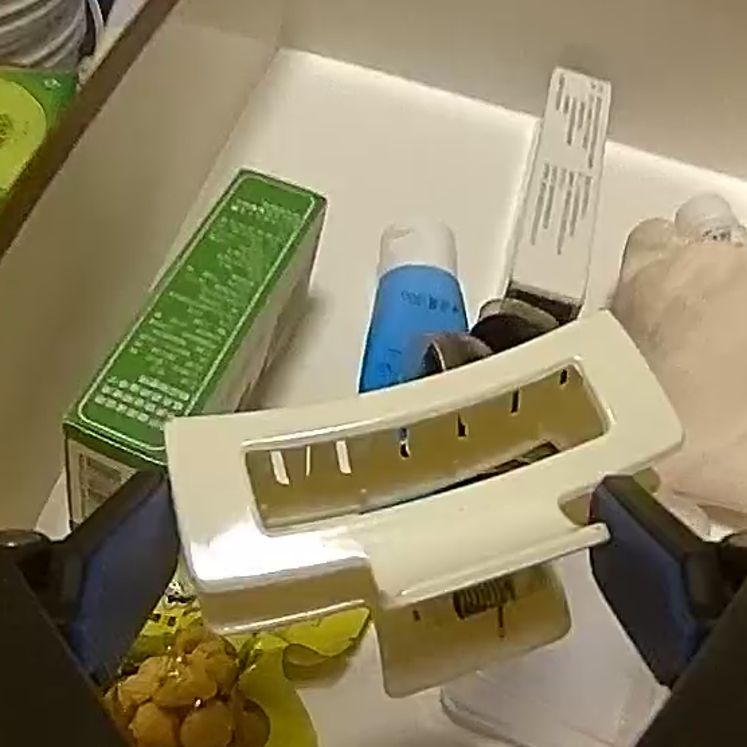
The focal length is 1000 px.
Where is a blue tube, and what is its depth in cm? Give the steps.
Location: (407, 298)
Opposite edges: (372, 302), (466, 318)
Size in the image = √((466 − 372)² + (318 − 302)²) = 95 px
Actual size ≈ 3.1 cm
Distance from the camera = focal length × actual size / size in the image = 1000 × 3.1 / 95 = 32.6 cm
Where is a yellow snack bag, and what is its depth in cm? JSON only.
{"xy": [199, 688], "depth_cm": 22.7}
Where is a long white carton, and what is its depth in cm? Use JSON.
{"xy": [568, 178], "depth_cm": 35.4}
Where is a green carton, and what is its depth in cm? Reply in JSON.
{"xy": [199, 325], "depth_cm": 25.7}
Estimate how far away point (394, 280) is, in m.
0.328
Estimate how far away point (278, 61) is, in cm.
42.8
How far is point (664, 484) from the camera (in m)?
0.306
